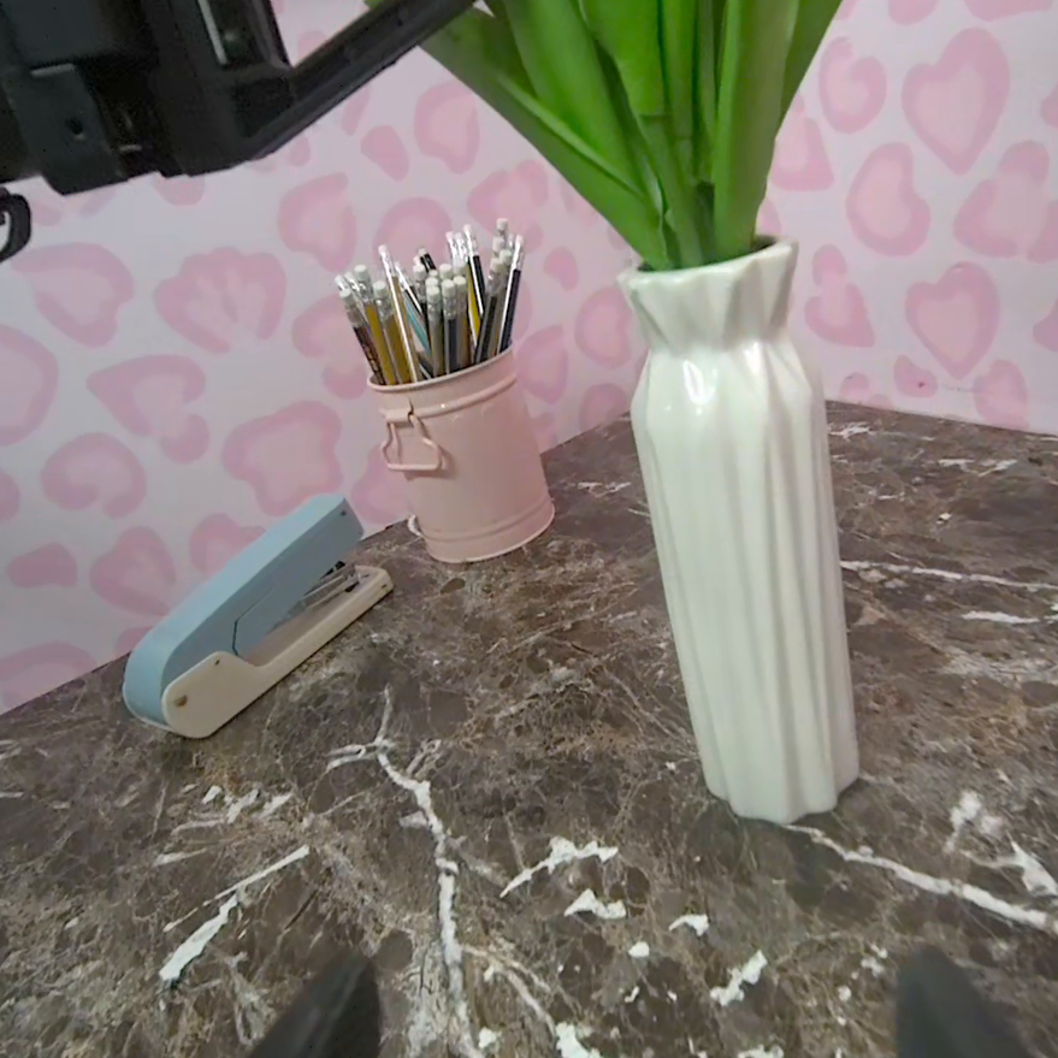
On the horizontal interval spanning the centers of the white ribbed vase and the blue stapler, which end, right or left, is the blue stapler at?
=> Left
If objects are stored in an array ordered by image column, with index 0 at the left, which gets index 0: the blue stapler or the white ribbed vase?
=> The blue stapler
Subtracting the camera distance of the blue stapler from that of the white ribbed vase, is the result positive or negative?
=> Negative
